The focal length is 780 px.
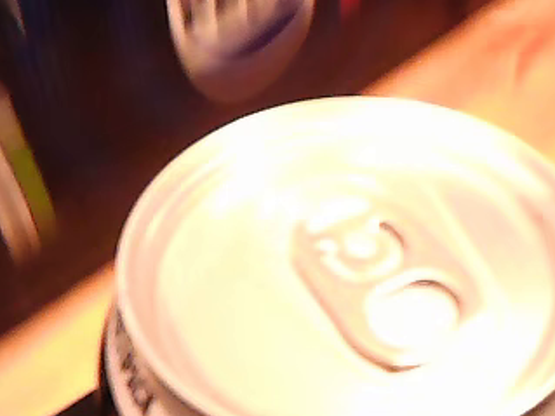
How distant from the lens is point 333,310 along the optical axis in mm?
83

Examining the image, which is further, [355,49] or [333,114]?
[355,49]

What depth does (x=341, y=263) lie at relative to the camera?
88 millimetres

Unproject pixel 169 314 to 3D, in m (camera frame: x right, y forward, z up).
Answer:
(-0.012, 0.085, -0.011)

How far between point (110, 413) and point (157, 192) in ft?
0.091

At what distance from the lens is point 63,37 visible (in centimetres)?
19.9

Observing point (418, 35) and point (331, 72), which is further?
point (418, 35)

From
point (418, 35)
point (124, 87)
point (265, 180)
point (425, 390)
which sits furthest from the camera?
point (418, 35)

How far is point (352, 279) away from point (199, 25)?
15.7 cm

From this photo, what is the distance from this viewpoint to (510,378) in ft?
0.255

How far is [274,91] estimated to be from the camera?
0.868ft

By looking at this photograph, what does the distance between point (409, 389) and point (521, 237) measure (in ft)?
0.080

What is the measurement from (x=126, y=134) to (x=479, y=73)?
0.159 meters

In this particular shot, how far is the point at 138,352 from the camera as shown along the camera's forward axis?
3.27 inches

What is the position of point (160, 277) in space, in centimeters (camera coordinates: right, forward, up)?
(-1.3, 8.9, -0.8)

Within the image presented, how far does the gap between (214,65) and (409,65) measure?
0.112 metres

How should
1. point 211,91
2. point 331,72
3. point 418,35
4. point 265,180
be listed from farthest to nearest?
1. point 418,35
2. point 331,72
3. point 211,91
4. point 265,180

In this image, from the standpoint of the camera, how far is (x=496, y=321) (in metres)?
0.082

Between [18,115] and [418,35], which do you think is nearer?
[18,115]

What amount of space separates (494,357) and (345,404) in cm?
1.6

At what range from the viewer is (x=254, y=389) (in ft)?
0.256

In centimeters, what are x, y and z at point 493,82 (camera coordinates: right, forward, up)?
(8.8, 31.5, 5.1)

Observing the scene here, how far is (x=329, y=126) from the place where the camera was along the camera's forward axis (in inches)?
4.17
